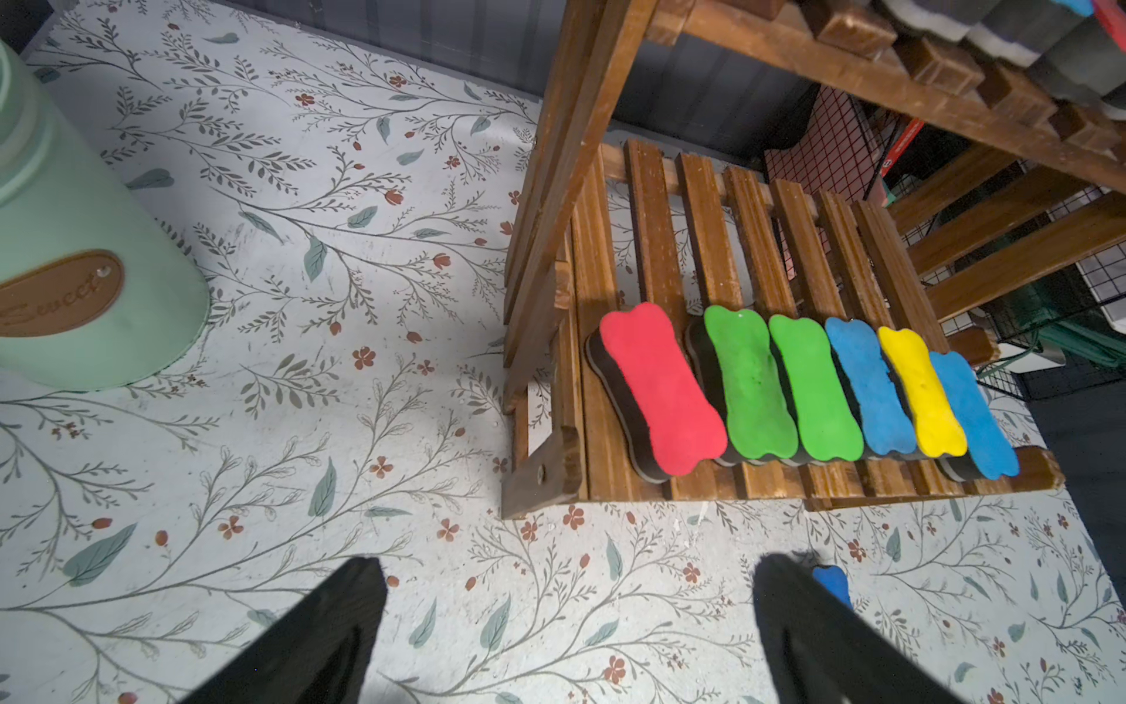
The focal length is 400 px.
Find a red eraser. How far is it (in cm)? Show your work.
Position in the image: (639, 338)
Opposite edges: (624, 313), (699, 461)
Size in the image = √((699 − 624)² + (461 − 313)²) = 166 px
Actual size ≈ 6.5 cm
Depth = focal length × actual size ÷ size in the image = 400 × 6.5 ÷ 166 = 15.7 cm
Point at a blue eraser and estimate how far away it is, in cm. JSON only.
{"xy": [885, 423], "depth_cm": 19.4}
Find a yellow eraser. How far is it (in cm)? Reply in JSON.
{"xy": [940, 433], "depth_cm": 20.2}
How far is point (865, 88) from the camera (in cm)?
12.7
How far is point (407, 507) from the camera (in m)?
0.272
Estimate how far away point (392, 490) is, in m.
0.273
